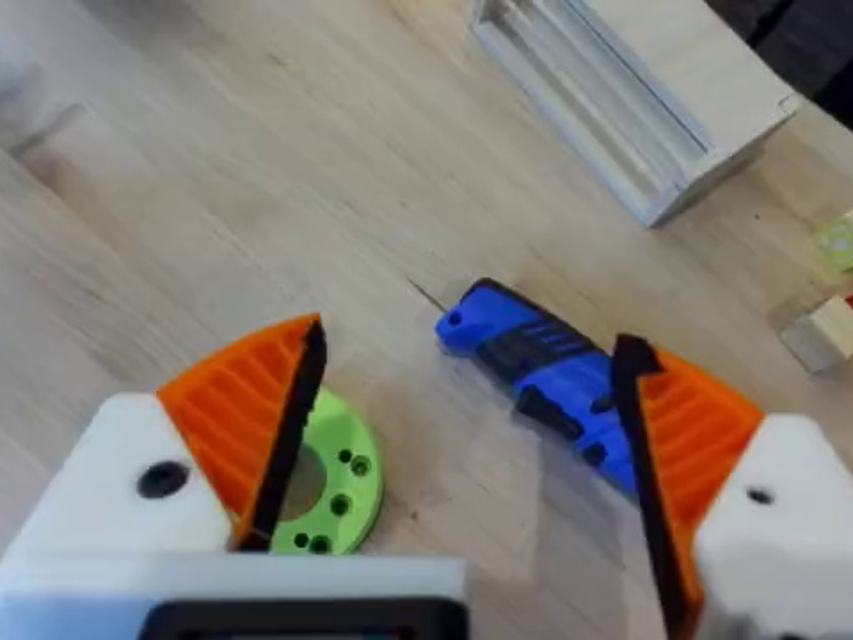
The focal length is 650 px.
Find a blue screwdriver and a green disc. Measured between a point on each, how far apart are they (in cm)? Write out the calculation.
Blue screwdriver: at (541, 377), depth: about 31.4 cm
Green disc: at (333, 480), depth: about 29.3 cm
Offset across the image: about 10.6 cm
Depth offset = 31.4 - 29.3 = 2.1 cm
Straight-line distance = sqrt(offset across the image^2 + depth offset^2) = sqrt(10.6^2 + 2.1^2) = 10.8 cm
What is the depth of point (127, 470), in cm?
14.3
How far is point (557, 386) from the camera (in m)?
0.312
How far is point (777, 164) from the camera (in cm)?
44.7
